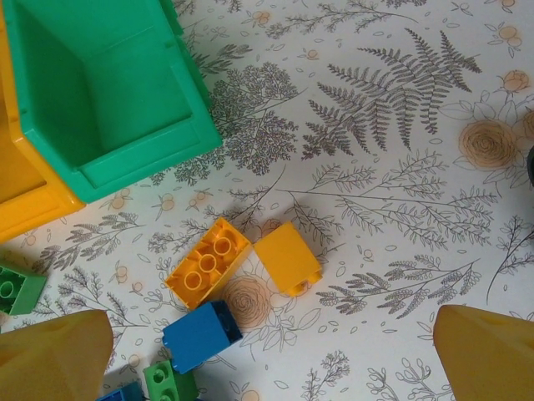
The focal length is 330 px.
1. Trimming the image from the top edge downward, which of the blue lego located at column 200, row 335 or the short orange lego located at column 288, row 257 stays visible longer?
the blue lego
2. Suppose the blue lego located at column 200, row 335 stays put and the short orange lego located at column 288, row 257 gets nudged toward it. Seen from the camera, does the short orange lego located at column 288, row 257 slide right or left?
left
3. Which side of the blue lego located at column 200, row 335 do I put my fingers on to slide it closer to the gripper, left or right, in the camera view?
left
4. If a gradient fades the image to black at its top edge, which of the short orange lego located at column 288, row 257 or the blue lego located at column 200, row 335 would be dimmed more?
the short orange lego
